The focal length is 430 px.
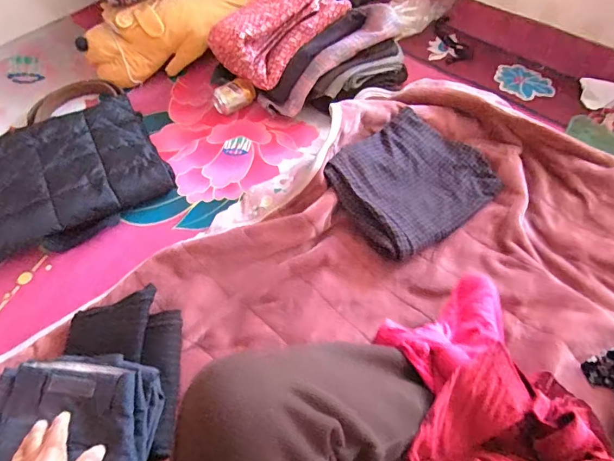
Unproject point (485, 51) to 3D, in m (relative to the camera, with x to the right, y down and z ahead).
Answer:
(0.491, -0.491, 1.171)

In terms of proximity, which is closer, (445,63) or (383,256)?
(383,256)

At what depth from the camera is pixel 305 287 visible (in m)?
0.72

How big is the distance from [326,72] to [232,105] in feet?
0.77

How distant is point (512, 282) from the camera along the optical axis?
0.71m

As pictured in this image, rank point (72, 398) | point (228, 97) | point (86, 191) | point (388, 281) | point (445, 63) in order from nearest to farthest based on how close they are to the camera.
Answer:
point (72, 398) → point (388, 281) → point (86, 191) → point (228, 97) → point (445, 63)

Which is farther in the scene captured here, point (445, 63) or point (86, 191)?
point (445, 63)

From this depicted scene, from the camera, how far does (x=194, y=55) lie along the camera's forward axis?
3.591 ft

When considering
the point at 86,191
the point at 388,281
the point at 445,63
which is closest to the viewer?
the point at 388,281

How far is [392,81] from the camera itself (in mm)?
1038

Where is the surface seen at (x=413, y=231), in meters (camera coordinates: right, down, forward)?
(0.191, 0.001, 0.761)

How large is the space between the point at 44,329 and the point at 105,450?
30.4cm

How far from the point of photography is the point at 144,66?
1.08 metres

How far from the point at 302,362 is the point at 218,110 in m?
0.78

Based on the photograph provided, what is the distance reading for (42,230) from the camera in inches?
31.40

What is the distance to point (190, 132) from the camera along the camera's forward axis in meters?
1.02

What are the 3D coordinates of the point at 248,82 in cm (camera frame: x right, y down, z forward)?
(-14.0, -35.3, 101.9)

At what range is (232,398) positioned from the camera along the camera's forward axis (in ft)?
1.16

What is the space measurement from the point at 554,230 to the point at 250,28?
2.413 feet

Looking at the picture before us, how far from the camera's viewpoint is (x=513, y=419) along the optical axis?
19.06 inches

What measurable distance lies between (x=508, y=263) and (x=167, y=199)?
0.67 metres

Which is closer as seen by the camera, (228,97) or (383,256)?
(383,256)

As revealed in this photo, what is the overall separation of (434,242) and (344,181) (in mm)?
200
